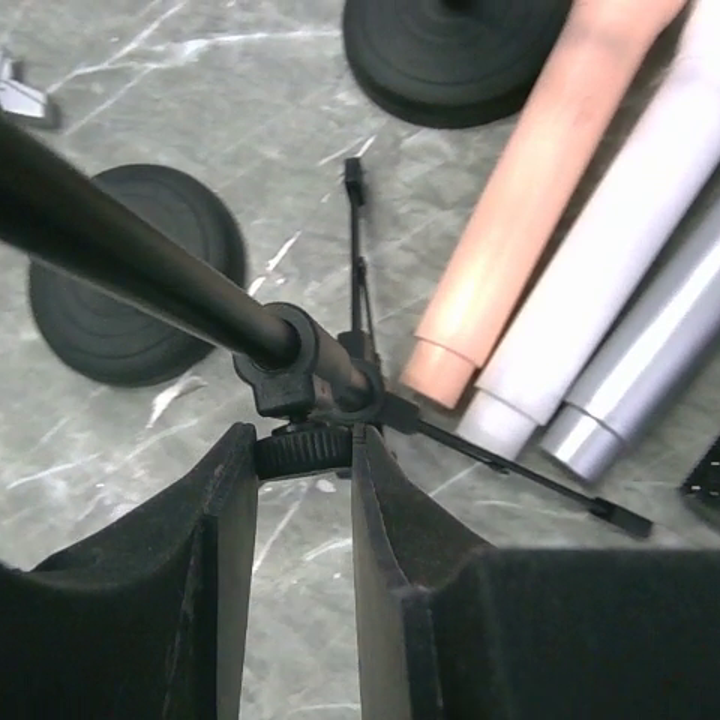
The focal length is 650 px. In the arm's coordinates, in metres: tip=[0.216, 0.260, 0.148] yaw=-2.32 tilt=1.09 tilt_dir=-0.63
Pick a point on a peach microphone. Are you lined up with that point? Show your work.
Peach microphone: at (563, 153)
Going straight down, the gripper lands at: (304, 438)
Offset right in the image ≈ 0.076 m
Offset up in the image ≈ 0.120 m
Image right, in the arm's axes = (cos(yaw), sin(yaw)) = (cos(-2.32), sin(-2.32)) = (-0.681, -0.732)
Image up, in the arm's axes = (-sin(yaw), cos(yaw)) = (0.732, -0.681)
Move = offset right × image right + offset up × image up = 0.076 × (-0.681, -0.732) + 0.120 × (0.732, -0.681) = (0.036, -0.137) m
Target = tip + move = (0.216, 0.260) + (0.036, -0.137) = (0.252, 0.123) m
Distance to move = √(0.036² + (-0.137)²) = 0.142 m
Lined up (within 0.02 m)? 0.142 ≥ 0.02, so no
